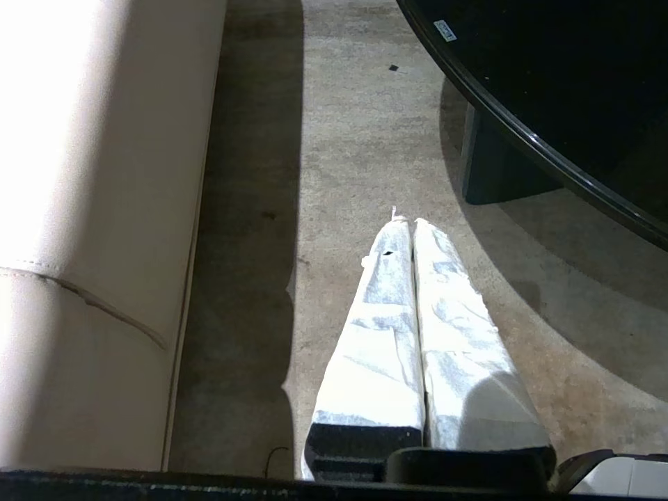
Of the spot at pixel (x=99, y=396) and the spot at pixel (x=474, y=255), the one in front from the camera's view is the spot at pixel (x=99, y=396).
The 3D distance between the spot at pixel (x=99, y=396) and the spot at pixel (x=96, y=261) comes to 105mm.
Between the spot at pixel (x=96, y=261) and the spot at pixel (x=365, y=224), the one more in the foreground is the spot at pixel (x=96, y=261).
Depth-wise, of the spot at pixel (x=55, y=199) and the spot at pixel (x=630, y=309), the nearer is the spot at pixel (x=55, y=199).
The spot at pixel (x=86, y=369) lies at roughly 345mm from the camera.
The actual distance between the spot at pixel (x=474, y=255) and the spot at pixel (x=365, y=224) is close to 194mm.
